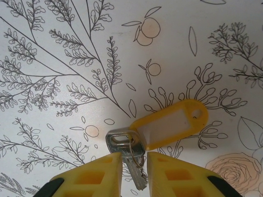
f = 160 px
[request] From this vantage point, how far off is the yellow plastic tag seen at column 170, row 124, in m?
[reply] Roughly 0.094 m from the viewpoint.
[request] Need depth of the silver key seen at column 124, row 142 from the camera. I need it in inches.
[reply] 4.0 in, roughly.
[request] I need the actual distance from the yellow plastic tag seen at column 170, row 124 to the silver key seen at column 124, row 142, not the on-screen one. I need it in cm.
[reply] Somewhere around 3.1 cm.
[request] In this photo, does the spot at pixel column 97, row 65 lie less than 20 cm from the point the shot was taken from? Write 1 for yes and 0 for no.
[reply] 1
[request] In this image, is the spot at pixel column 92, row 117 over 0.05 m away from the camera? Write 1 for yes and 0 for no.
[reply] 1
